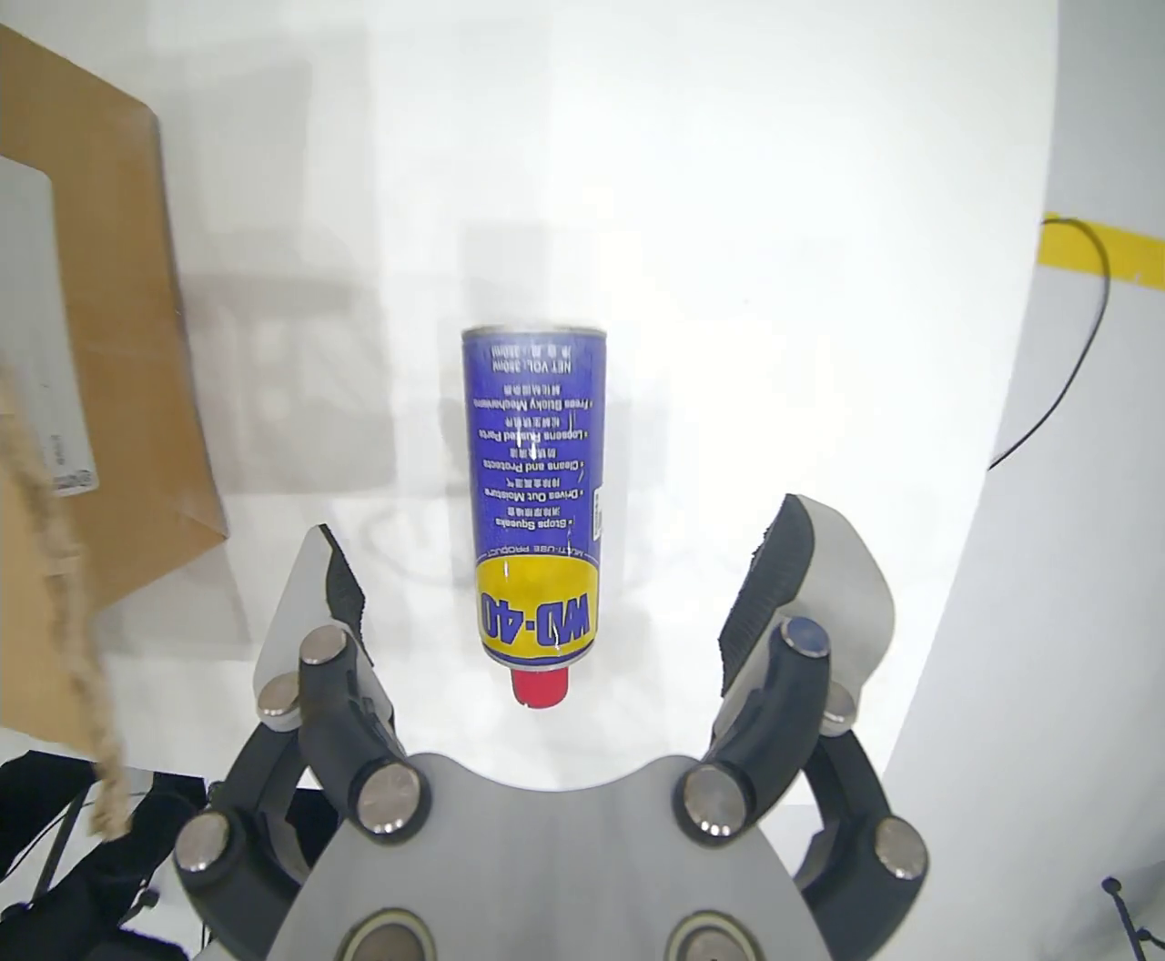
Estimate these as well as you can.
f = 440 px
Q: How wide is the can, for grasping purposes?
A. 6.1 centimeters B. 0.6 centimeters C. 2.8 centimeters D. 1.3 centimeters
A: A.
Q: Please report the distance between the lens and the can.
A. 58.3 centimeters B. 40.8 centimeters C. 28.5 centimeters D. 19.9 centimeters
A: D.
